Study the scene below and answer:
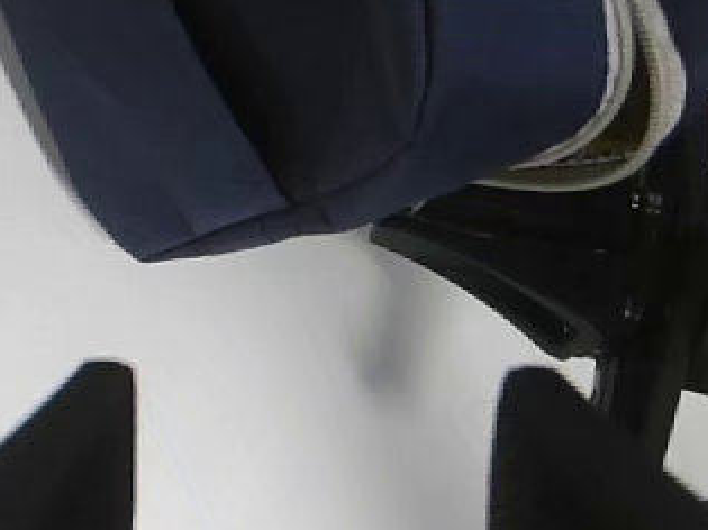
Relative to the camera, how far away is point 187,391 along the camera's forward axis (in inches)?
15.27

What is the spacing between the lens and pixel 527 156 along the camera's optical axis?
0.23m

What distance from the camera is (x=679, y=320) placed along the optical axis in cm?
27.5

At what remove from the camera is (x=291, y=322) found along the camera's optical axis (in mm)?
405

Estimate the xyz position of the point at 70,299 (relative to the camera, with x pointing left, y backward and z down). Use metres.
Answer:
(0.096, -0.373, 0.012)

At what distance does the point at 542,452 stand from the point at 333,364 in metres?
0.31

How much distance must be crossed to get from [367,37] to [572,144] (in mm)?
51

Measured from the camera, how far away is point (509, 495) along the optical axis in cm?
11.5

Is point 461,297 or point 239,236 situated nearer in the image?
point 239,236

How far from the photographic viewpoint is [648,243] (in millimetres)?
279

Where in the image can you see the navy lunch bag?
(261, 12)

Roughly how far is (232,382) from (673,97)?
8.52 inches

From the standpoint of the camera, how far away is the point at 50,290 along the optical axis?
37.0 cm

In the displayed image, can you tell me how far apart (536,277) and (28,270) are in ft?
0.57

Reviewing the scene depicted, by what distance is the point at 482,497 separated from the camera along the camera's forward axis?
431 millimetres

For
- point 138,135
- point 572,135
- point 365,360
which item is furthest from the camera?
point 365,360

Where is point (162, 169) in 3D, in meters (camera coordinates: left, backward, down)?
(0.052, -0.299, -0.026)

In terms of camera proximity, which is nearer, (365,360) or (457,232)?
(457,232)
